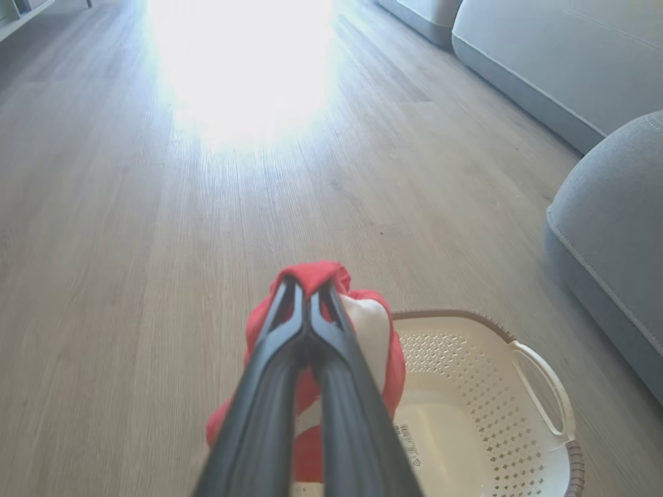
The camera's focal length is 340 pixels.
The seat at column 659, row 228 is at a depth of 46 centimeters.
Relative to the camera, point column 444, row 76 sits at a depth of 140 centimeters.
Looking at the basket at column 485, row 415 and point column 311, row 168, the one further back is point column 311, row 168.
